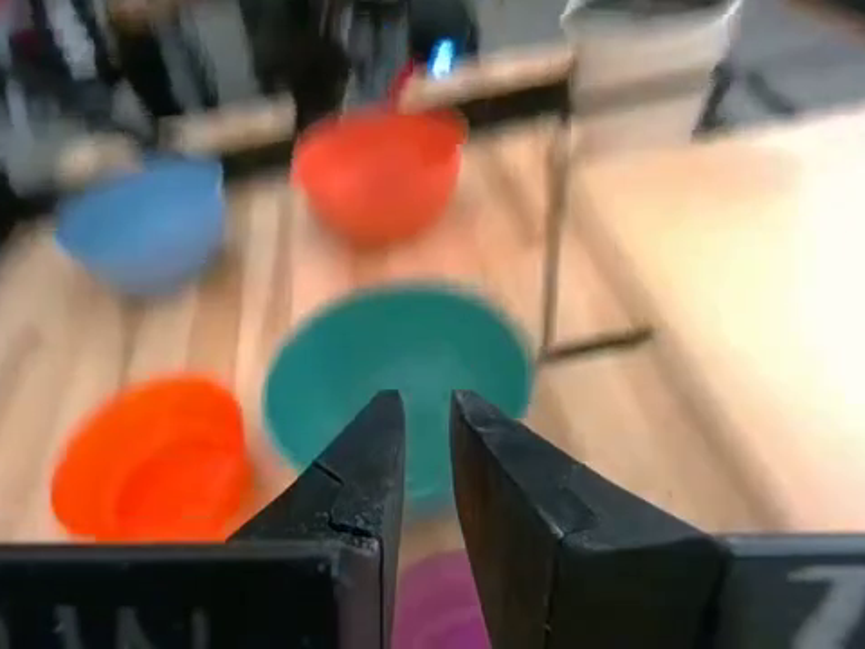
Under 10 cm from my fingertips to the teal bowl at (393, 368)?
No.
